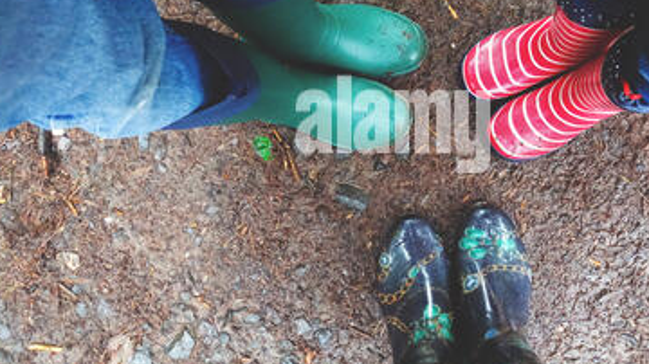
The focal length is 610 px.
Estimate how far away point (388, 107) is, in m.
0.709
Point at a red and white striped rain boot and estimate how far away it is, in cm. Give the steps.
Position in the image: (536, 49)
Opposite edges: (466, 83), (606, 18)
Span in pixels = sqrt((606 - 466)^2 + (83 - 18)^2) = 154 px
Actual span: about 17.6 cm
Depth = focal length * actual span / span in pixels = 610 * 17.6 / 154 = 69.7 cm
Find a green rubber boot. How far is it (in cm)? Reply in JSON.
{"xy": [307, 20], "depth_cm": 59.0}
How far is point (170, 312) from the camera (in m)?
0.751
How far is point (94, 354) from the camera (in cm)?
75.5
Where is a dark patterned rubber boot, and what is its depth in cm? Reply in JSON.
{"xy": [419, 314], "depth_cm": 67.6}
